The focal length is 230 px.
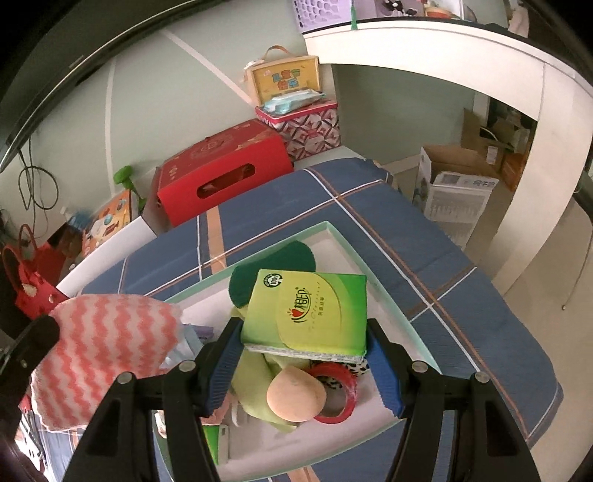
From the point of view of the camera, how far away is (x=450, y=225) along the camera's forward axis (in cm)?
55.3

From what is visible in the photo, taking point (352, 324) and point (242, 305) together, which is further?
point (242, 305)

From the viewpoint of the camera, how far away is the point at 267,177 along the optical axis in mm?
523

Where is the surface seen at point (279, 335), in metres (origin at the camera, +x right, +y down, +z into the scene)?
(-0.010, 0.035, 0.104)

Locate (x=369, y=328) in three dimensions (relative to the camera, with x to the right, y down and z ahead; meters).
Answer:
(0.033, 0.032, 0.102)

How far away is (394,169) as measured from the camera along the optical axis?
1040 mm

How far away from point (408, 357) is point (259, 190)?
40.1 centimetres

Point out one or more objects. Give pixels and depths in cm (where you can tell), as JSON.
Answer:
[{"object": "zigzag cloth", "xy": [108, 352]}, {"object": "red tape roll", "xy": [341, 386]}, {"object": "peach ball", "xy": [294, 399], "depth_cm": 16.2}, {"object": "green tissue pack", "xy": [307, 309], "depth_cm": 11.1}]

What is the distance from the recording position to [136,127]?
1.556 ft

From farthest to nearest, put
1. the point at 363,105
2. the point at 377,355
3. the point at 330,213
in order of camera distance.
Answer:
the point at 363,105
the point at 330,213
the point at 377,355

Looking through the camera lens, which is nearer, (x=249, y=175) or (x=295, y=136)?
(x=249, y=175)

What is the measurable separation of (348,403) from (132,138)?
827 mm

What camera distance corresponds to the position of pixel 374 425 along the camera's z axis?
6.45 inches

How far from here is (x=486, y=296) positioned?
20.5cm

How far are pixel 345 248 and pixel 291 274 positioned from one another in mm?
154

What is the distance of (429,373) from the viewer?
6.7 cm

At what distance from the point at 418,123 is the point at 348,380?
1217 mm

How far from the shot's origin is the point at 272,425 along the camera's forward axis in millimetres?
177
